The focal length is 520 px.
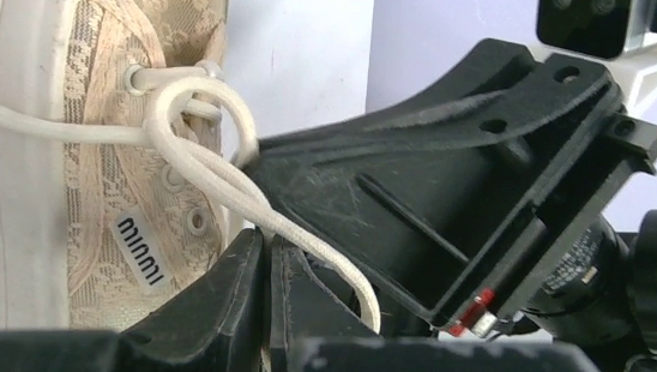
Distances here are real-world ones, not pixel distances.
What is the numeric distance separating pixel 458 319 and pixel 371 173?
2.43 inches

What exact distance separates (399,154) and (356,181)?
16 mm

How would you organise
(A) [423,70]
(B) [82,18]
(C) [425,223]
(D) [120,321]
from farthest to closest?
(A) [423,70]
(C) [425,223]
(D) [120,321]
(B) [82,18]

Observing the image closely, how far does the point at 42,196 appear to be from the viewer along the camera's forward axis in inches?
5.39

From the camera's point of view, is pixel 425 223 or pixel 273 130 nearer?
pixel 425 223

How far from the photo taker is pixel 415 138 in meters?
0.17

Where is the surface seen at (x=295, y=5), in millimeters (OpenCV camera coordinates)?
(-25, -135, 387)

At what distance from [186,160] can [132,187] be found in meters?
0.03

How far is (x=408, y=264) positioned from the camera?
0.18 metres

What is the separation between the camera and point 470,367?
3.4cm

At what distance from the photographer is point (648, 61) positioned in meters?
0.20

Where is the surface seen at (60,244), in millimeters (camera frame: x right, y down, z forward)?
(-76, 17, 142)

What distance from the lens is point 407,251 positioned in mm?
177

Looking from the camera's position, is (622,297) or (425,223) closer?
(425,223)

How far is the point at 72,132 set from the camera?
130 millimetres

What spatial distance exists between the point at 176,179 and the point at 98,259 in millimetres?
33

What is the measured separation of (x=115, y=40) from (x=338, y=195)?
0.08 m

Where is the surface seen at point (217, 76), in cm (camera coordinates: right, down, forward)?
(-3.8, -3.8, 17.6)

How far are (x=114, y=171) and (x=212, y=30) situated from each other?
7.4 cm

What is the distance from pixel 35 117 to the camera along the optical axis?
0.13 m

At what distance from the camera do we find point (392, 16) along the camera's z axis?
2.189 feet

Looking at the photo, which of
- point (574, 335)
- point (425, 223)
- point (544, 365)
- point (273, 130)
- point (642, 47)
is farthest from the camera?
point (273, 130)

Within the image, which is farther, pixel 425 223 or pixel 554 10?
pixel 554 10
